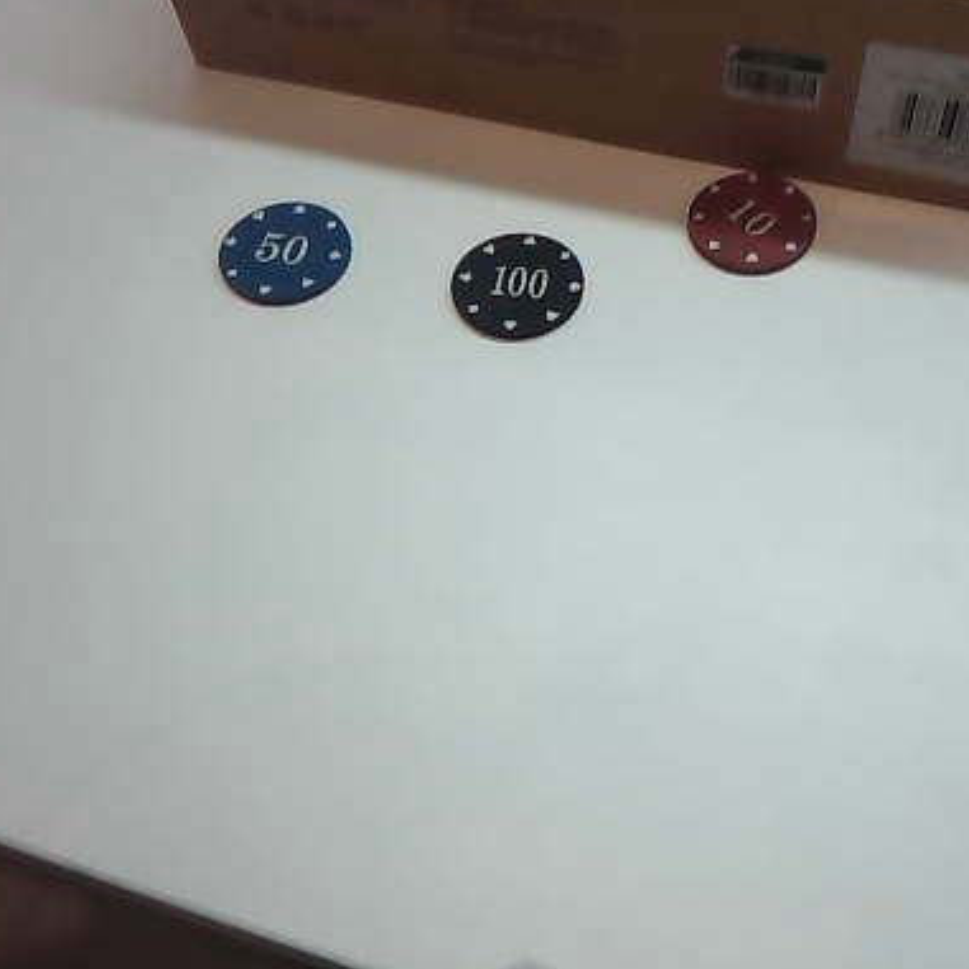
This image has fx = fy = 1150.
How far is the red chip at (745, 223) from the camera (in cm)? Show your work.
Physical size: about 3.8 cm
Edge pixels: (687, 223), (815, 223)
Size in pixels = 815 - 687 = 128 px
Distance = focal length * physical size / size in pixels = 1150 * 3.8 / 128 = 34.1 cm
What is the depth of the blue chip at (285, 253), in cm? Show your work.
Physical size: about 3.9 cm
Edge pixels: (219, 253), (352, 253)
Size in pixels = 352 - 219 = 133 px
Distance = focal length * physical size / size in pixels = 1150 * 3.9 / 133 = 33.7 cm
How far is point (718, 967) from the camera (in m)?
0.244
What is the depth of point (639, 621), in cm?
28.4
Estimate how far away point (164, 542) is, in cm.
29.8
